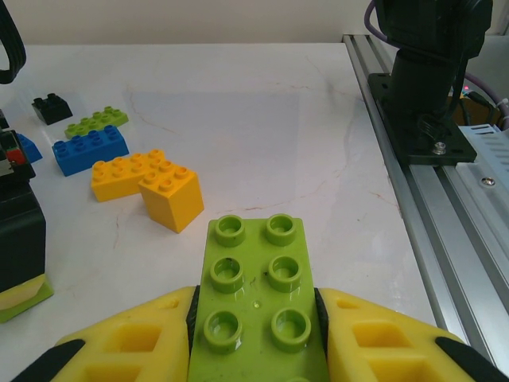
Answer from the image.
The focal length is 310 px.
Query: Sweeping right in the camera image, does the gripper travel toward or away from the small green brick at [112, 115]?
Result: away from
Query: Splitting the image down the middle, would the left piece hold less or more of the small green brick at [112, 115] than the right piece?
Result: more
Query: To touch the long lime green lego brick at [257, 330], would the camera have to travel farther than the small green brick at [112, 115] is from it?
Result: no
